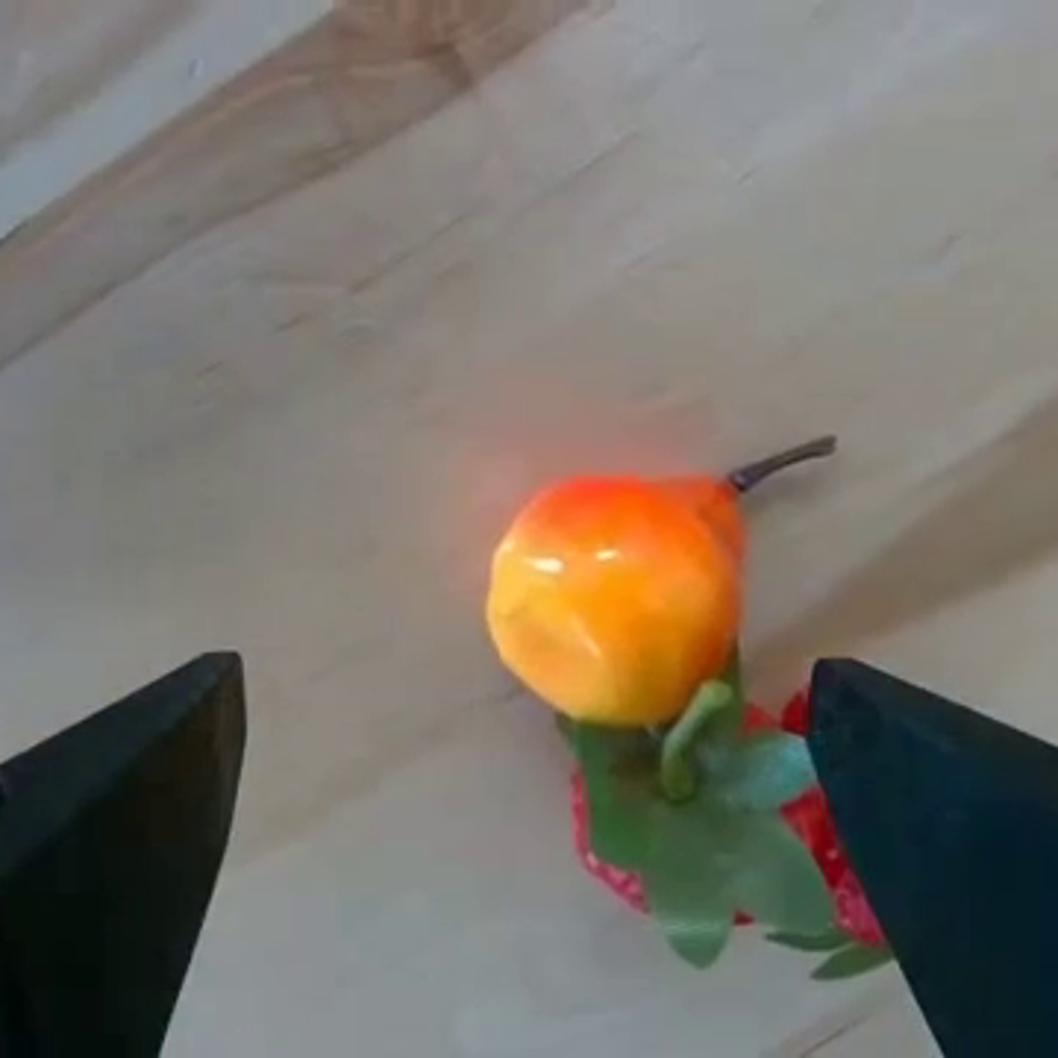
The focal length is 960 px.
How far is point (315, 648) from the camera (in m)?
0.130
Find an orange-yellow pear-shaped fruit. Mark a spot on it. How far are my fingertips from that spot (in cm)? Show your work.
Where the fingertips would meet: pixel (523, 703), depth ≈ 11.0 cm
Orange-yellow pear-shaped fruit: pixel (615, 586), depth ≈ 10.8 cm
Forward = object depth − fingertip depth = 10.8 − 11.0 = -0.2 cm
Right of the fingertips ≈ 1.0 cm
Down from the fingertips ≈ -1.3 cm
Total distance = √(forward² + right² + down²) = √((-0.2)² + 1.0² + (-1.3)²) = 1.7 cm
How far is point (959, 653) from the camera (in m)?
0.145
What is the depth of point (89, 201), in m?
0.109
